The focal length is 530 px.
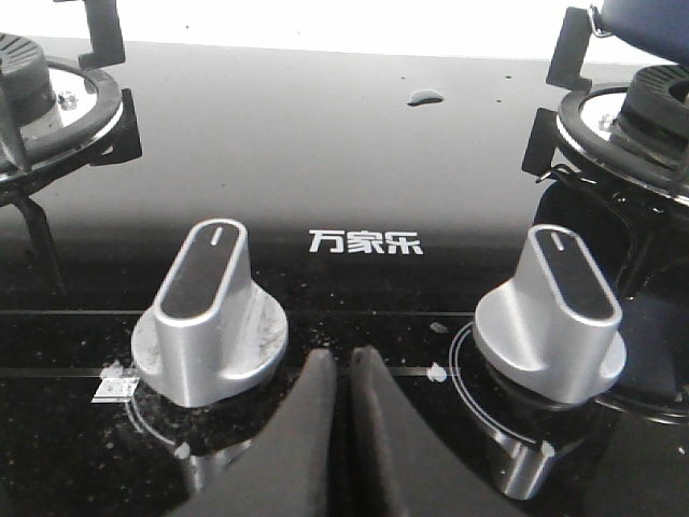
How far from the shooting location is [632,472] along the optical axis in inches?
5.80

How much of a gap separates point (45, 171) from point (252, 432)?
0.185 metres

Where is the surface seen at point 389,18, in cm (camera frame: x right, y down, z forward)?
(4.3, -21.4, 52.3)

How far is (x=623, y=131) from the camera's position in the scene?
314mm

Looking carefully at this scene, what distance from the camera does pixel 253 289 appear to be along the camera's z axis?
165 mm

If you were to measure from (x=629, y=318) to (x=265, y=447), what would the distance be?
174mm

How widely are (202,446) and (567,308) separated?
0.342 feet

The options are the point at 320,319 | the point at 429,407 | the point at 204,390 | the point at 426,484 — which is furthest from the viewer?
the point at 320,319

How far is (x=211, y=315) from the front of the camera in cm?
12.9

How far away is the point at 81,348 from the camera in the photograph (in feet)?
0.571

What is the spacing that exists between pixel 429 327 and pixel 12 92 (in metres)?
0.241

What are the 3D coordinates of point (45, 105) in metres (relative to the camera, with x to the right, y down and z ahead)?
(-0.167, -0.074, 0.299)

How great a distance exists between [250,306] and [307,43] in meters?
0.429

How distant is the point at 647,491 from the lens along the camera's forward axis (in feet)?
0.469

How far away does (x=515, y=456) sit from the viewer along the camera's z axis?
0.149 meters

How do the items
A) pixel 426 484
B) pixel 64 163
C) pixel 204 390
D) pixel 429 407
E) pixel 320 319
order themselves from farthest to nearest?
1. pixel 64 163
2. pixel 320 319
3. pixel 429 407
4. pixel 204 390
5. pixel 426 484

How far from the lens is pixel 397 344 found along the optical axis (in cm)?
18.2

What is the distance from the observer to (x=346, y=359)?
17.4 centimetres

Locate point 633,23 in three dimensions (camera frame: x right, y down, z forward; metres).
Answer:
(0.155, -0.115, 0.288)

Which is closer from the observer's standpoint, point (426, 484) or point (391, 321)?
point (426, 484)

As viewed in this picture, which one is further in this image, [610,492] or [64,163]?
[64,163]

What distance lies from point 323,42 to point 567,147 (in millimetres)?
301

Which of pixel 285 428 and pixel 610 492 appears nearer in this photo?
pixel 285 428
